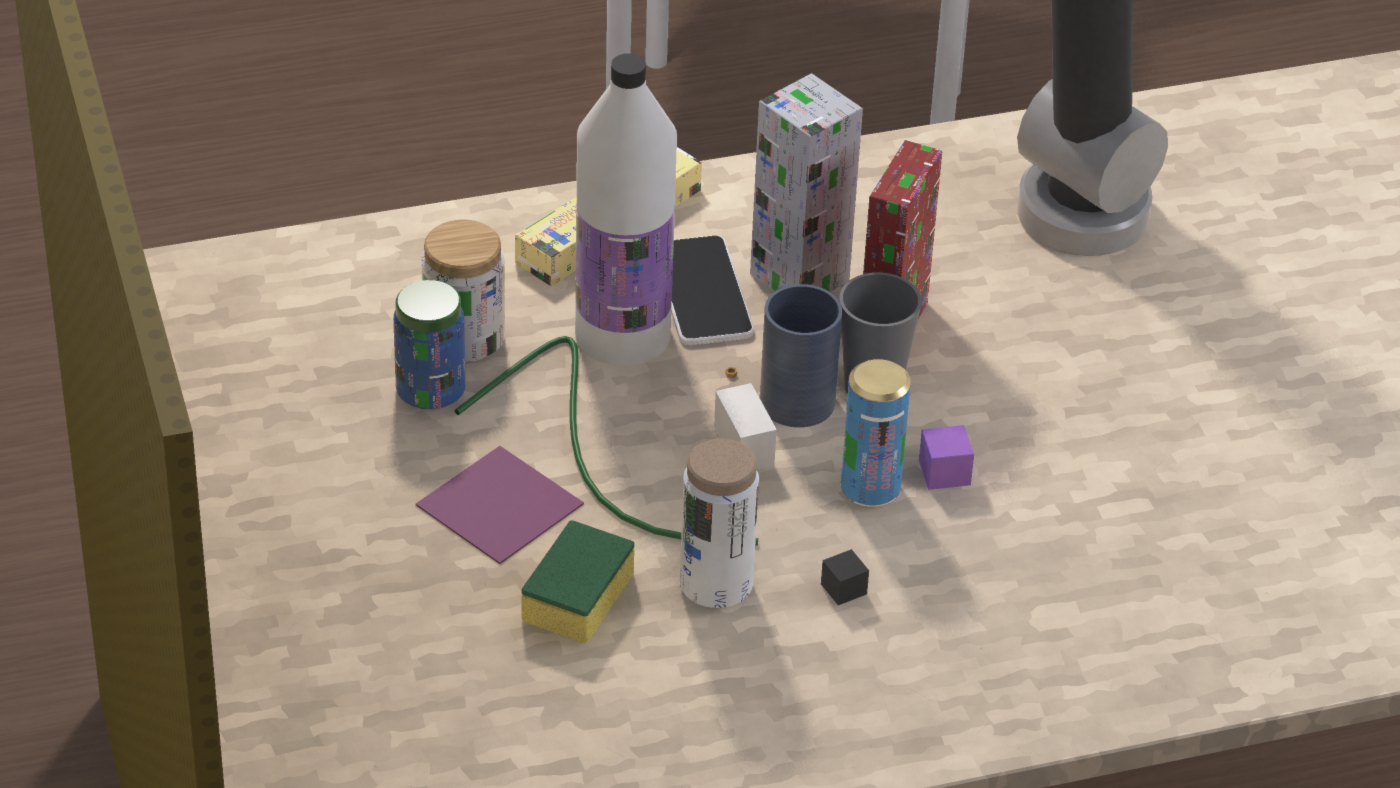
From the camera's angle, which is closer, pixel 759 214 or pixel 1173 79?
pixel 759 214

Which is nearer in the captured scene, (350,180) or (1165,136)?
(1165,136)

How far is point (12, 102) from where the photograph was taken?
4.488 m

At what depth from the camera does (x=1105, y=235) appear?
336.2cm

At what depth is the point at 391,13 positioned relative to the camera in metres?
4.652

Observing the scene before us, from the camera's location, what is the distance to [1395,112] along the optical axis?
3.563 metres

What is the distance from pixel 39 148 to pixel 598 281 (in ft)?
1.674

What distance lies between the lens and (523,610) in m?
2.991

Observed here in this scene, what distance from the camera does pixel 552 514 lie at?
121.93 inches

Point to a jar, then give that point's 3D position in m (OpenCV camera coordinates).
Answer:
[473,277], at (-0.202, -0.104, 3.176)

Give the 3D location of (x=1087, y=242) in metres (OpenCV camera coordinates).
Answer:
(0.367, -0.144, 3.366)

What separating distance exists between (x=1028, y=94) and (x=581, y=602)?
177.1 cm

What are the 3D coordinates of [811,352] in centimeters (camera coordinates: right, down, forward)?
(9.8, -3.7, 313.3)

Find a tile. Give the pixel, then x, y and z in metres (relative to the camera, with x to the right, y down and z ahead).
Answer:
(499, 504), at (-0.175, 0.097, 3.104)

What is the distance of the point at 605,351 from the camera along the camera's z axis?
3238 mm

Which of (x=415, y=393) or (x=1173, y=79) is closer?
(x=415, y=393)

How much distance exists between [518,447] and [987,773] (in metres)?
0.545

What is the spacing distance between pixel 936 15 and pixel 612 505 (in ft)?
5.696

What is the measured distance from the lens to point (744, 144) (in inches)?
176.01
